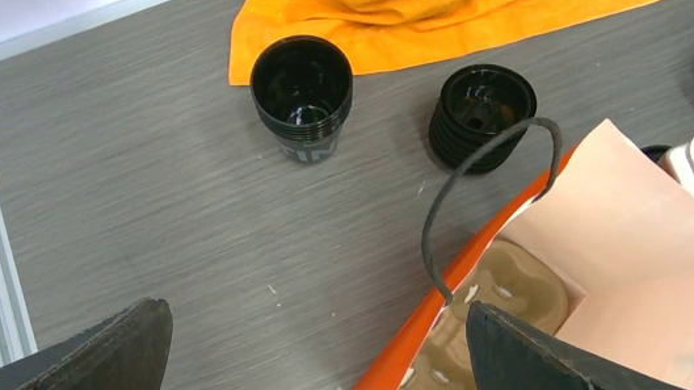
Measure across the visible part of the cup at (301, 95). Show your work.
Physical size ≈ 12.2 cm
Opposite edges: (301, 36), (301, 162)
Size in the image = 162 - 36 = 126 px
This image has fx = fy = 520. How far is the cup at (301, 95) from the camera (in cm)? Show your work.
Depth = focal length · physical size / size in the image = 520 · 12.2 / 126 = 50.3 cm
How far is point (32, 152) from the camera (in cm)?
56.8
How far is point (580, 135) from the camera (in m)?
0.561
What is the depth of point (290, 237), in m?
0.540
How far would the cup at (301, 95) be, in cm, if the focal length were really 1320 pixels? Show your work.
Depth = focal length · physical size / size in the image = 1320 · 12.2 / 126 = 127.8 cm
